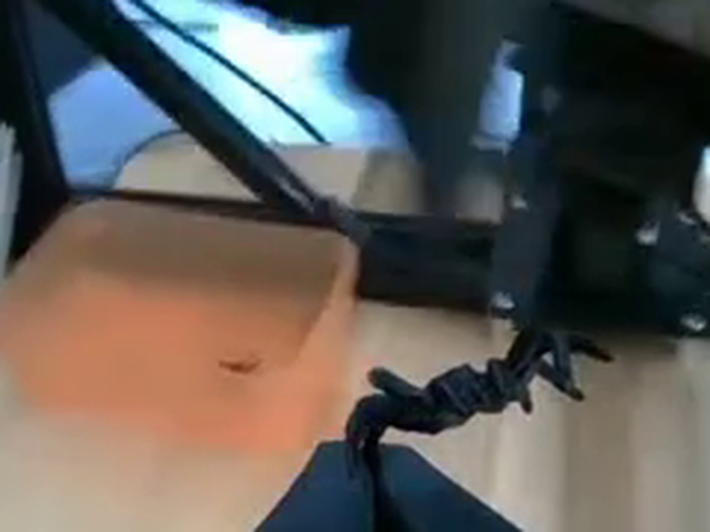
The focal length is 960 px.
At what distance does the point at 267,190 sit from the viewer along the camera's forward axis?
585 mm

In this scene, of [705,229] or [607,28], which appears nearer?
[607,28]

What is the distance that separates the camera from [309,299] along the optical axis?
558 millimetres

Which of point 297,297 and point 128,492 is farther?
point 297,297

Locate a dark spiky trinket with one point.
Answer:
(480,391)

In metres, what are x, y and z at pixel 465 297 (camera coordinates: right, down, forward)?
(0.067, 0.020, 0.597)

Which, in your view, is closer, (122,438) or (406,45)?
(406,45)

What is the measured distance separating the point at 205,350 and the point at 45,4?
0.220m

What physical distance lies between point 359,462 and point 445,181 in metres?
0.033

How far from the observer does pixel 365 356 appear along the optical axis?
57.1 centimetres

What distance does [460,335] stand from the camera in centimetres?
58.4

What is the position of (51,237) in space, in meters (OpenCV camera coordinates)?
(-0.182, -0.017, 0.564)

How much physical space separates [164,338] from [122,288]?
0.137ft

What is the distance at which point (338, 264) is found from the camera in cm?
54.4

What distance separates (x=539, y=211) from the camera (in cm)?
63.3

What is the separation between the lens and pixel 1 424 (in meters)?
0.530

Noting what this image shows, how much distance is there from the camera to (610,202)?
1.852 ft

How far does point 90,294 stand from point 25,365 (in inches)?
3.47
